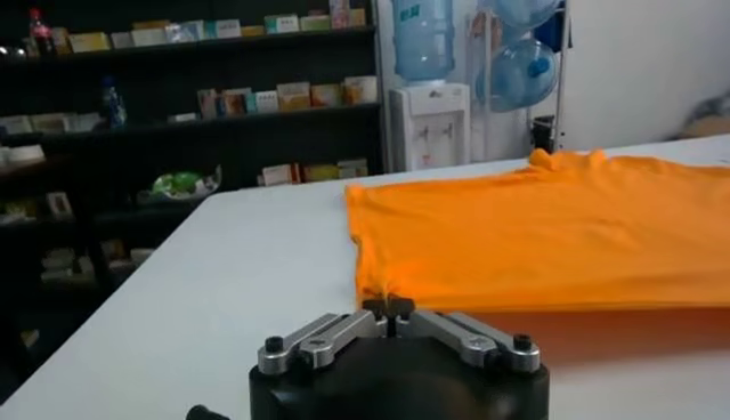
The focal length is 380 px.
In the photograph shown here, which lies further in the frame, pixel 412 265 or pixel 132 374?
pixel 412 265

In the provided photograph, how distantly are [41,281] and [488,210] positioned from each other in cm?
232.0

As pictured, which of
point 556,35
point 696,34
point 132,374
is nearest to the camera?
point 132,374

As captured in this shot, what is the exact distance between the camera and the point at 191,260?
17.72 inches

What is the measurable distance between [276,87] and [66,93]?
3.237 ft

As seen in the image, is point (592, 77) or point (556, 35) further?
point (592, 77)

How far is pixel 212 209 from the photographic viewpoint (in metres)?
0.62

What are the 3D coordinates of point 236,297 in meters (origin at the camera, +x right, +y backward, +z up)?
(-0.126, -0.367, -0.079)

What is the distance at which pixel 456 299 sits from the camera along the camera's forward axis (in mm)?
295

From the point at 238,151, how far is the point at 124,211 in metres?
0.59

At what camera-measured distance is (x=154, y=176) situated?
1879 mm

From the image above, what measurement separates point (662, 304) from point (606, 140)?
2169mm

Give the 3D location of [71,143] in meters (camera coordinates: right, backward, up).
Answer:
(-1.406, -1.781, 0.347)

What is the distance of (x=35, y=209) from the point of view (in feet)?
5.99

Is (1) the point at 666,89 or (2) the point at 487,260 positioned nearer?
(2) the point at 487,260

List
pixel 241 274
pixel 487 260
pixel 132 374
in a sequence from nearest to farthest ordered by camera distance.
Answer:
pixel 132 374 → pixel 487 260 → pixel 241 274

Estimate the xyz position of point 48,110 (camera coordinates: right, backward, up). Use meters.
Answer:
(-1.494, -1.757, 0.498)

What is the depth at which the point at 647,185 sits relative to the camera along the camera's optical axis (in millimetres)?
506

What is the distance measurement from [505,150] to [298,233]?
1.79m

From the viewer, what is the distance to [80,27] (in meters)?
1.66

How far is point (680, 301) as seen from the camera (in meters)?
0.27

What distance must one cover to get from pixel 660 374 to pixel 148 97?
2.07 metres

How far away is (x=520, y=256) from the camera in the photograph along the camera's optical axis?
0.37 meters
